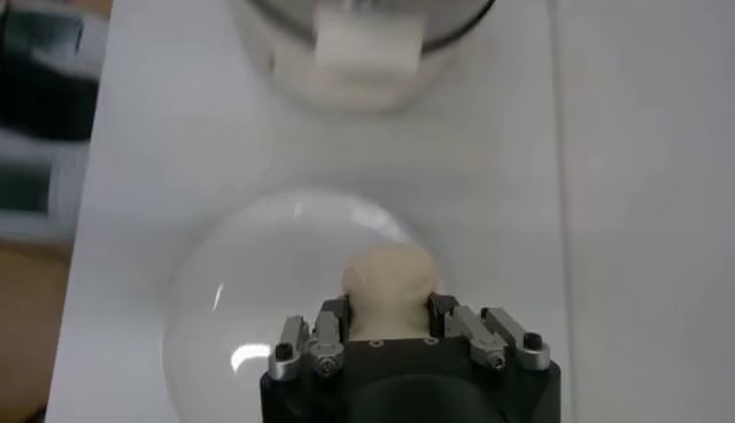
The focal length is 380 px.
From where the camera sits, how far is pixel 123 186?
1.351 feet

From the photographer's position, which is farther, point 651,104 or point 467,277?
point 651,104

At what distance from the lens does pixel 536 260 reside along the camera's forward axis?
50.2cm

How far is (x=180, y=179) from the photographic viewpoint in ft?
1.40

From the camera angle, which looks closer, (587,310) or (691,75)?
(587,310)

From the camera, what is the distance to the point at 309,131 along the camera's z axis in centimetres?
46.6

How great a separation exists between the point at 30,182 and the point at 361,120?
0.81 m

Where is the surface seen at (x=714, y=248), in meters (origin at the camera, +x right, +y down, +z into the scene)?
(0.517, 0.045, 0.563)

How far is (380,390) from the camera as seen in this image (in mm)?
135

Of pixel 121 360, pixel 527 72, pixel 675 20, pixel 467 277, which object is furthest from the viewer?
pixel 675 20

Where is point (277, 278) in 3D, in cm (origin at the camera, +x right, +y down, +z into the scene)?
(-10.5, 6.8, 42.7)

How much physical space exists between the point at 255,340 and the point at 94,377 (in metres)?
0.16

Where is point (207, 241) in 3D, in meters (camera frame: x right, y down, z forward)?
(-0.181, 0.026, 0.417)

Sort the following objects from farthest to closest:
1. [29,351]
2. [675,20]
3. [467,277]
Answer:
1. [29,351]
2. [675,20]
3. [467,277]

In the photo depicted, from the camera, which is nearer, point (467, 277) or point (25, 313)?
point (467, 277)

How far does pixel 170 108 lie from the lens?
17.08 inches

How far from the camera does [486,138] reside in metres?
0.51

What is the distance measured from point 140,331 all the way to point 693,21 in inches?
35.94

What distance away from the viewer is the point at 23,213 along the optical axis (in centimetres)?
81.6

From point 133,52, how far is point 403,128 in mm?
331

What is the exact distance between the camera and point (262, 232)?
430mm

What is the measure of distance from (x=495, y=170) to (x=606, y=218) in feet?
0.58
